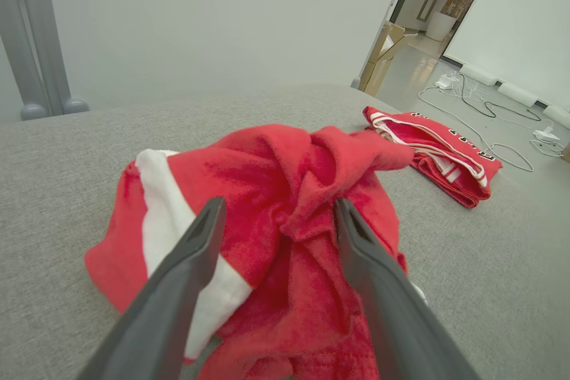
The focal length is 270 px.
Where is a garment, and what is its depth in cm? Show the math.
Pixel: (450, 160)
Endpoints: (367, 107), (489, 188)
Apparent span = √((489 − 367)² + (188 − 107)²) = 146 px
Actual span ≈ 16.9 cm
Depth = focal length × actual span ÷ apparent span = 270 × 16.9 ÷ 146 = 31.3 cm
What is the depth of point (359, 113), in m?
0.431
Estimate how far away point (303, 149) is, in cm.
10.2
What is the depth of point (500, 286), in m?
0.233
